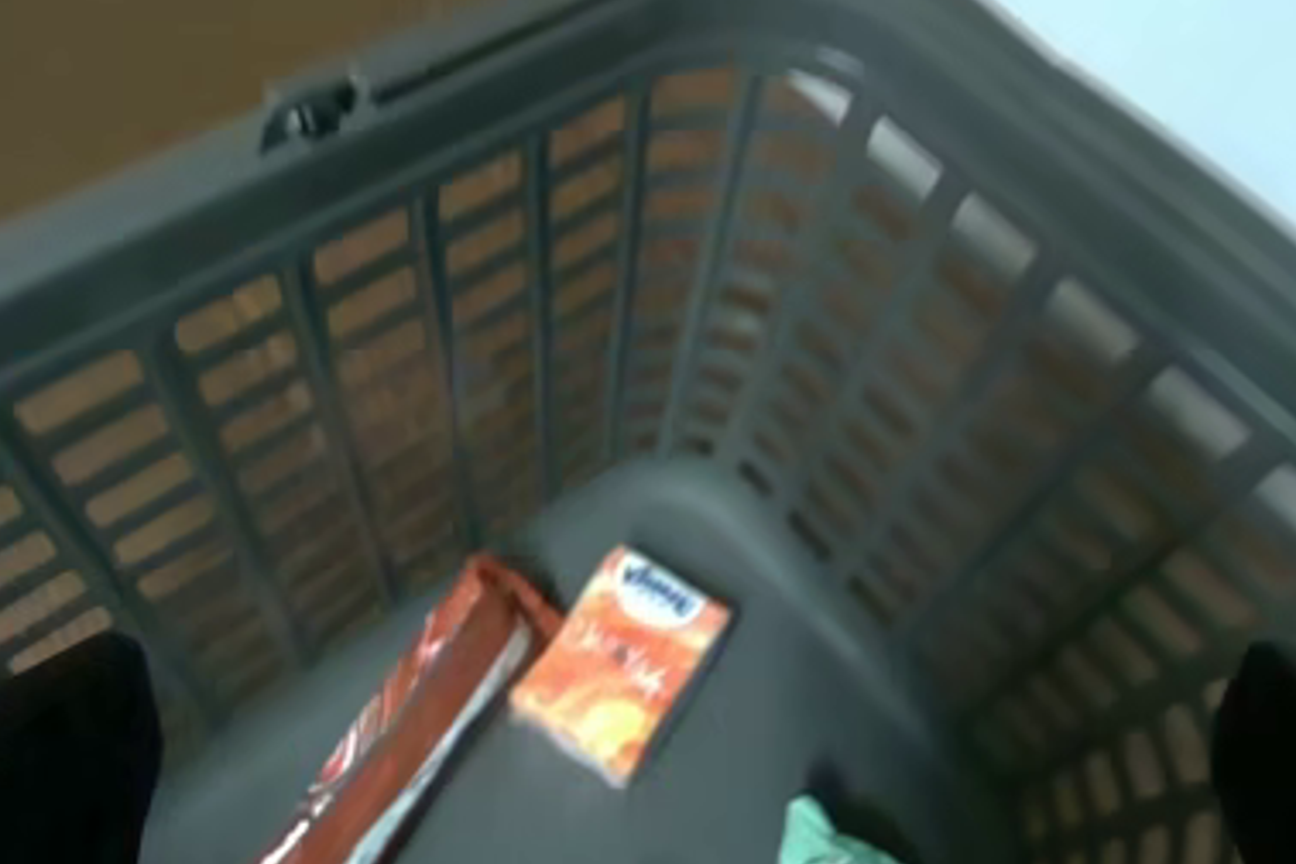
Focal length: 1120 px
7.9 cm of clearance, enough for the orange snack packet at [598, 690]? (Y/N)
Y.

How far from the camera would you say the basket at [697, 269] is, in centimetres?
38.5 cm.

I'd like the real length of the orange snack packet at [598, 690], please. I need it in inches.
2.9 in.

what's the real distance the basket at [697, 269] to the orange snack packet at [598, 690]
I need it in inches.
6.1 in.

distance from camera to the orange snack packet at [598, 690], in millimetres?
397 mm.

